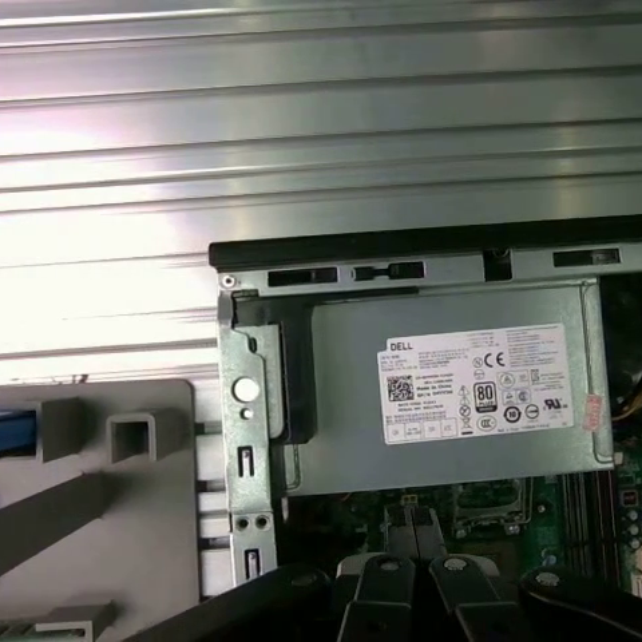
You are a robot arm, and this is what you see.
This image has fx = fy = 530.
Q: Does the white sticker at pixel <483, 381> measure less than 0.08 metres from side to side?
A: yes
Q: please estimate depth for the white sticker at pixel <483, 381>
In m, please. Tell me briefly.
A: Close to 0.215 metres.
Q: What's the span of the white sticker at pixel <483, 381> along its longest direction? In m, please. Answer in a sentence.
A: That's around 0.077 metres.
